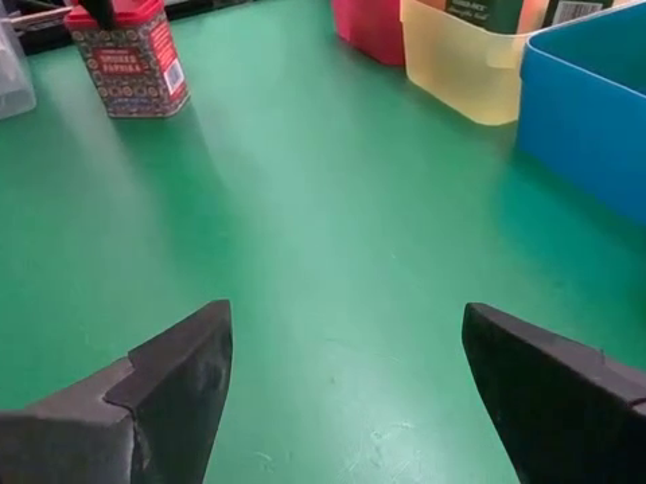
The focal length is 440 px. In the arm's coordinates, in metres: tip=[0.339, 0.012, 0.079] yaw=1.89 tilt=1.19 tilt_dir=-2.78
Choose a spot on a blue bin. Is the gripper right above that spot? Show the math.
Blue bin: at (625, 127)
Spot straight below the gripper: (363, 450)
Error right in the image ≈ 0.142 m
Error up in the image ≈ 0.128 m
Image right, in the arm's axes = (cos(yaw), sin(yaw)) = (cos(1.89), sin(1.89)) = (-0.314, 0.949)
Image up, in the arm's axes = (-sin(yaw), cos(yaw)) = (-0.949, -0.314)
Move = error right * image right + error up * image up = 0.142 * (-0.314, 0.949) + 0.128 * (-0.949, -0.314) = (-0.166, 0.095) m
Target = tip + move = (0.339, 0.012) + (-0.166, 0.095) = (0.173, 0.107) m
Length of the move = sqrt((-0.166)^2 + 0.095^2) = 0.191 m
Lined up (within 0.02 m)? 0.191 >= 0.02, so no
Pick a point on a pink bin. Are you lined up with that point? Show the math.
Pink bin: at (355, 32)
Spot straight below the gripper: (363, 450)
Error right in the image ≈ 0.027 m
Error up in the image ≈ 0.378 m
Image right, in the arm's axes = (cos(yaw), sin(yaw)) = (cos(1.89), sin(1.89)) = (-0.314, 0.949)
Image up, in the arm's axes = (-sin(yaw), cos(yaw)) = (-0.949, -0.314)
Move = error right * image right + error up * image up = 0.027 * (-0.314, 0.949) + 0.378 * (-0.949, -0.314) = (-0.367, -0.093) m
Target = tip + move = (0.339, 0.012) + (-0.367, -0.093) = (-0.028, -0.081) m
Length of the move = sqrt((-0.367)^2 + (-0.093)^2) = 0.379 m
Lined up (within 0.02 m)? 0.379 >= 0.02, so no
